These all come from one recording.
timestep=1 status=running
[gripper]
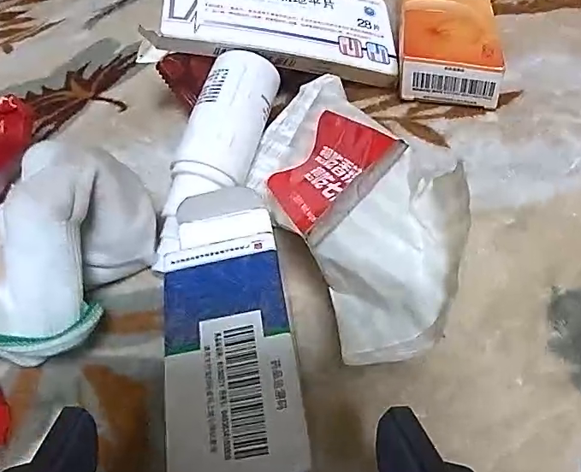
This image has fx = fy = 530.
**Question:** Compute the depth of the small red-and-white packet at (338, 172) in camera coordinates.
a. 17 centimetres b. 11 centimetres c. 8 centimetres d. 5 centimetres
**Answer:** a.

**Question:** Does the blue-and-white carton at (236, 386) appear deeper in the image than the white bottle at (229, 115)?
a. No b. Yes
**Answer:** a.

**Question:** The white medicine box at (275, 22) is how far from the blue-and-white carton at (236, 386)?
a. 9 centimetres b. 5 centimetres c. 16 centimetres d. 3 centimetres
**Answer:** c.

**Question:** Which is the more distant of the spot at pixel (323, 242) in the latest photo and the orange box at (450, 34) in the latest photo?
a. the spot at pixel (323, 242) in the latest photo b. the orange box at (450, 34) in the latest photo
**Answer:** b.

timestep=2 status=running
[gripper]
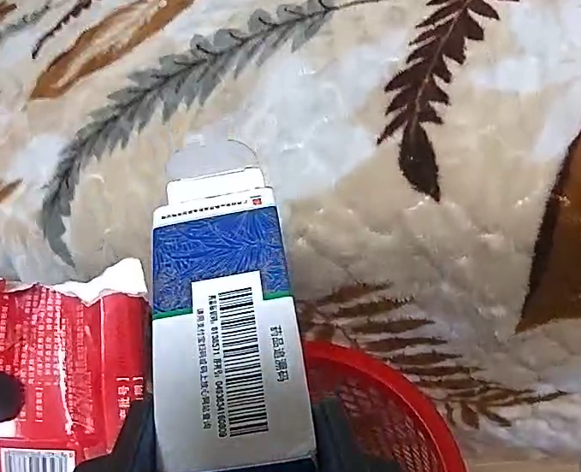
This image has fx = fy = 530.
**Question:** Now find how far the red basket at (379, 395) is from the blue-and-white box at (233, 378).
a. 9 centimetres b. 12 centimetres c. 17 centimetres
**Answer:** c.

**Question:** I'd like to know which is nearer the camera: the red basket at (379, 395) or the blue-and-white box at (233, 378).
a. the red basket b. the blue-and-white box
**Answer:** b.

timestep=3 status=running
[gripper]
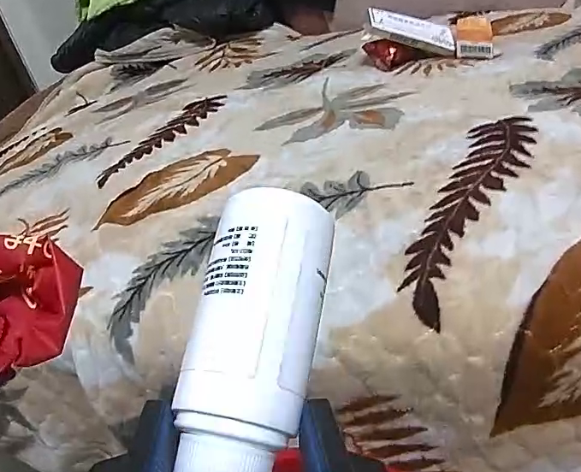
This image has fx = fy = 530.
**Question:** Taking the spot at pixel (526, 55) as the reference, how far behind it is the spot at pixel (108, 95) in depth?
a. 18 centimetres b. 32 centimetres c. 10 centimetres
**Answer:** b.

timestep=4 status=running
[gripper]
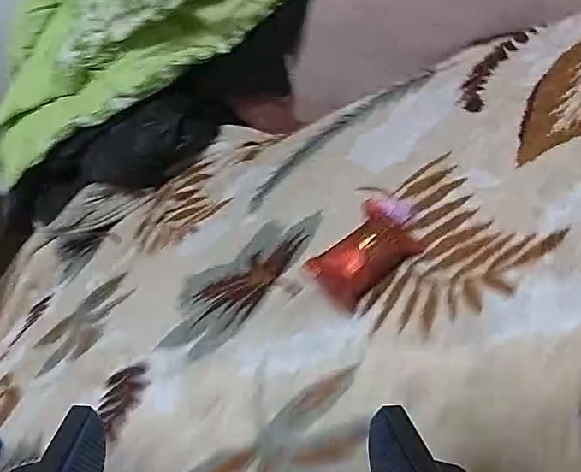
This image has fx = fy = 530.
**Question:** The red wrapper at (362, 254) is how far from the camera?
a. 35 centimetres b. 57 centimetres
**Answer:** a.

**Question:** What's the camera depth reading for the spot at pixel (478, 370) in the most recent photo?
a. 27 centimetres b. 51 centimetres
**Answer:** a.

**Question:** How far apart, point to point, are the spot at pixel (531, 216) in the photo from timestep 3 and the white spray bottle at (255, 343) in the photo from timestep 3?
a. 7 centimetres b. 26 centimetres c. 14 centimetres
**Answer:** b.

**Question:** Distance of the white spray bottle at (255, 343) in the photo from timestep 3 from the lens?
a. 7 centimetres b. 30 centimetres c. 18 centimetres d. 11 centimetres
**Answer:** d.

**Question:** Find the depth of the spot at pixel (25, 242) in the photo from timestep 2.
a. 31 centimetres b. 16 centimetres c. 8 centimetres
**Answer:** a.

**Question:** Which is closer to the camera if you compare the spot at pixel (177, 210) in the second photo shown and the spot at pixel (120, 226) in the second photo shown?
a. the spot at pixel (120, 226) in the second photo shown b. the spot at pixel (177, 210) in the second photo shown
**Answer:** b.

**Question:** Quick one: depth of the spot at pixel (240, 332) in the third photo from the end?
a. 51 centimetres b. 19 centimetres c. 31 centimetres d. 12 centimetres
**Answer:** d.

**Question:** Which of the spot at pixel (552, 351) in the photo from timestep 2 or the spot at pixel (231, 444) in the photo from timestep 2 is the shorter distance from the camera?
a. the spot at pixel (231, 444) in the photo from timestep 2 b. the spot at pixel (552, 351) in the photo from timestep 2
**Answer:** a.

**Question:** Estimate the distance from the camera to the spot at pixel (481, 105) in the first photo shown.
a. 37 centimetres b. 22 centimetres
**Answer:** b.

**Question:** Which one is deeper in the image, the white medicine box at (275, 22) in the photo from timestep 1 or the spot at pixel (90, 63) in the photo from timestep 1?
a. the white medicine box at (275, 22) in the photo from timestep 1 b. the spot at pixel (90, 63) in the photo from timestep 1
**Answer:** b.

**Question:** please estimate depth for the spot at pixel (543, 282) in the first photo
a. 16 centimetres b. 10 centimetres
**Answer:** a.

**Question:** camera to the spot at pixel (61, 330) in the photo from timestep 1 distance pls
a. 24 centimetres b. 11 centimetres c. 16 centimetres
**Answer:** c.

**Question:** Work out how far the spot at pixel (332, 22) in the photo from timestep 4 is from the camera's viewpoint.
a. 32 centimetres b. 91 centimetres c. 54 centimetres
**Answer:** c.

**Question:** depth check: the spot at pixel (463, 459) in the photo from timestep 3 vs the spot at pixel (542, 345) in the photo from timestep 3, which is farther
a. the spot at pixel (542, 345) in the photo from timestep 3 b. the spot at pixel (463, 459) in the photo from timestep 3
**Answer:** b.

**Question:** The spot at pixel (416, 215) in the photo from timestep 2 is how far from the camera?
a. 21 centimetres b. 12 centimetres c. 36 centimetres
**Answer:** a.

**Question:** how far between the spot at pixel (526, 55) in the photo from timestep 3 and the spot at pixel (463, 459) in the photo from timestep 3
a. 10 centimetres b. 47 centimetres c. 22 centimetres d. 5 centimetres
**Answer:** b.

